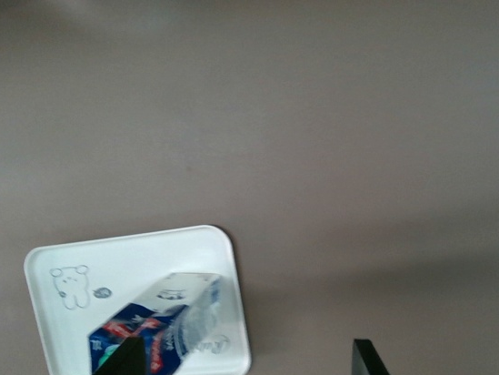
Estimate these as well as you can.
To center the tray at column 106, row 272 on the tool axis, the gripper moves 22.8 cm to the left and 5.5 cm down.
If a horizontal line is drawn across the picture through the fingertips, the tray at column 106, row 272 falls above it.
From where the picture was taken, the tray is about 50.2 cm away.
